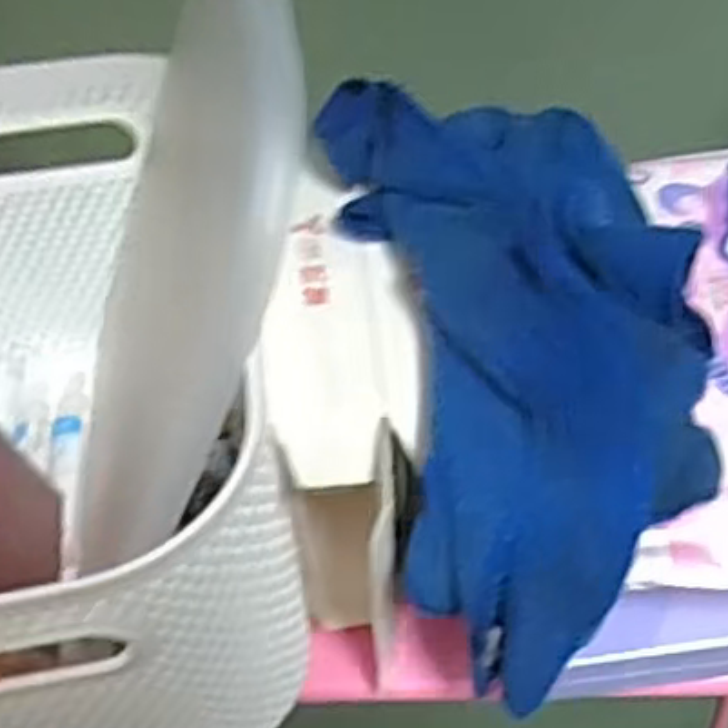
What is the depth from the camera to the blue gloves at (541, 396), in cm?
42.2
